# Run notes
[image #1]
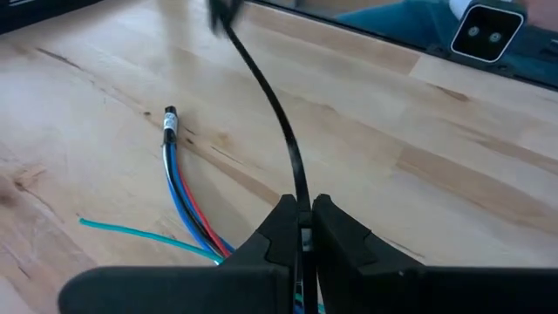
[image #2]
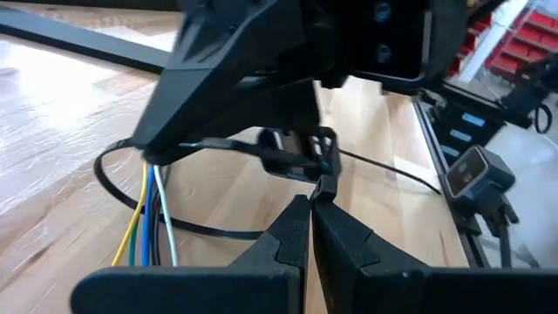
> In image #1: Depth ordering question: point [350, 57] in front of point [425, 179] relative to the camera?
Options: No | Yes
No
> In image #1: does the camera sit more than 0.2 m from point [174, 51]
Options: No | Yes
Yes
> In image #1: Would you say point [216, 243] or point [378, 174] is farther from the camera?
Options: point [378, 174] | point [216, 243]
point [378, 174]
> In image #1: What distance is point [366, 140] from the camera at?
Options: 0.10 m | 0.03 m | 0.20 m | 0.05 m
0.20 m
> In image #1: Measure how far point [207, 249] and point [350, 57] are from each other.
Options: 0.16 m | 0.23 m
0.23 m
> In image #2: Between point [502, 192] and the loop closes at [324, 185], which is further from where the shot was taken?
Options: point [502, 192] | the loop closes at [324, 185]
point [502, 192]
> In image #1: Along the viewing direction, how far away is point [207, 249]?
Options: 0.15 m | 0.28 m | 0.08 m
0.15 m
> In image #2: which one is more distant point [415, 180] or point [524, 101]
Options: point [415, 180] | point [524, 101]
point [524, 101]
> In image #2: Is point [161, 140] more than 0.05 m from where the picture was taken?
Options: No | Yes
Yes
